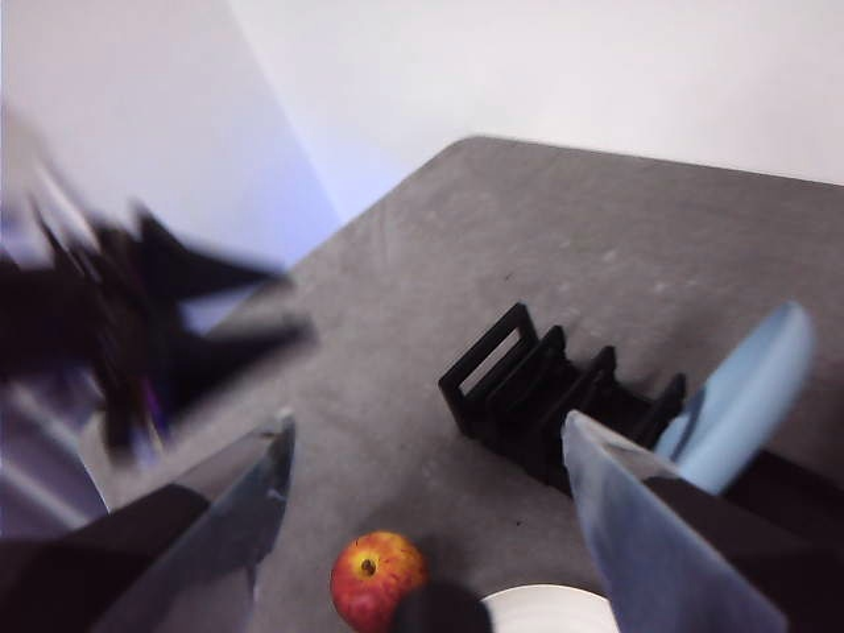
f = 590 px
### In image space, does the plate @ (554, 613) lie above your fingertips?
No.

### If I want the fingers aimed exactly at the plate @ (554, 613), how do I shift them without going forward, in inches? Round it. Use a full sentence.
To point right at the plate @ (554, 613), I need to shift 3 in right and 11 in down.

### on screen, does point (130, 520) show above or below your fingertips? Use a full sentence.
In the 2D image, point (130, 520) is below the fingertips.

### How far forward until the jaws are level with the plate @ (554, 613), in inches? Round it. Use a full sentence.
Moving straight along its axis, the tool tip reaches the level of the plate @ (554, 613) after 8 in.

